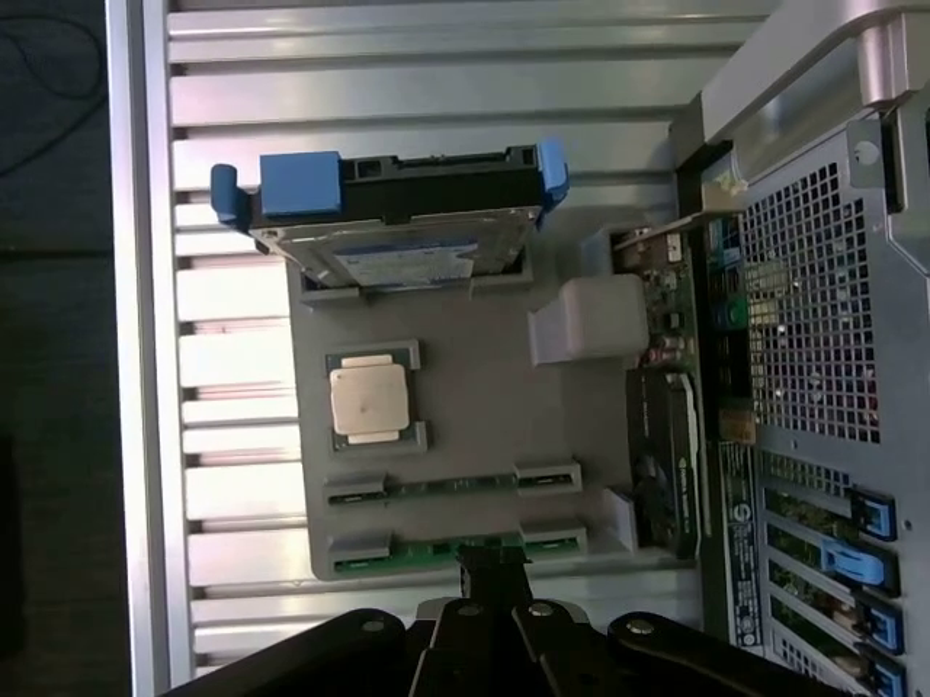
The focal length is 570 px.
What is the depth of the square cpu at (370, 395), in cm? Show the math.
True size ≈ 4.3 cm
Endpoints: (332, 398), (407, 393)
Apparent size = √((407 - 332)² + (398 - 393)²) = 75 px
Depth = focal length · true size / apparent size = 570 · 4.3 / 75 = 32.7 cm
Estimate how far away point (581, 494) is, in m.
0.34
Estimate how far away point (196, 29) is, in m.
0.35
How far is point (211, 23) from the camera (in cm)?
35.1
